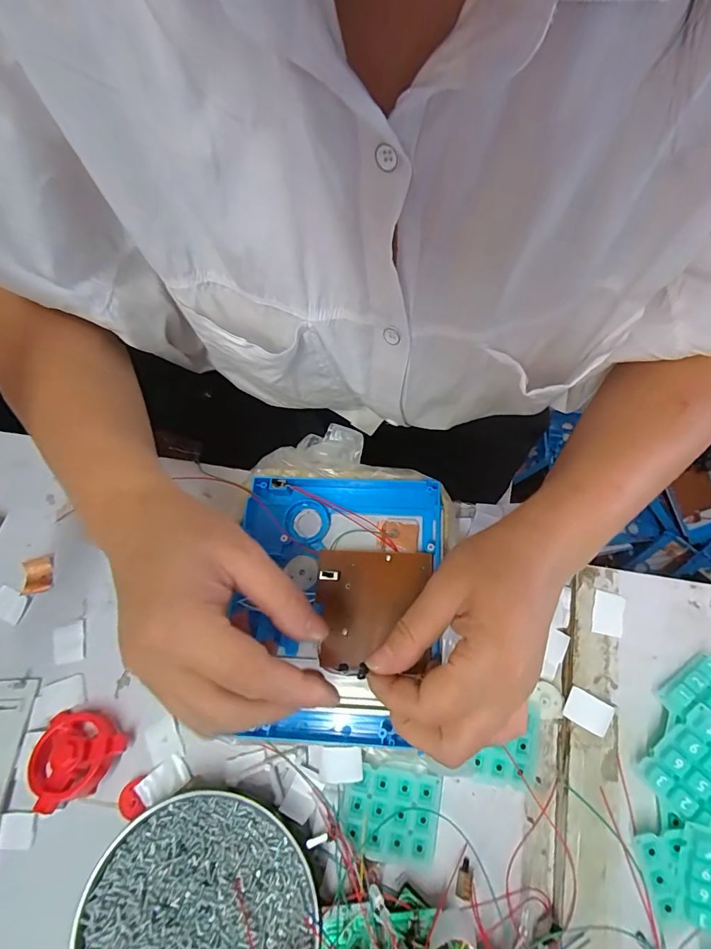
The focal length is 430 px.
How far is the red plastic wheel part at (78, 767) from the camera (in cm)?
27.9
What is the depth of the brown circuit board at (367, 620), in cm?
27.3
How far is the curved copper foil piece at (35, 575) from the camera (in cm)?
32.1
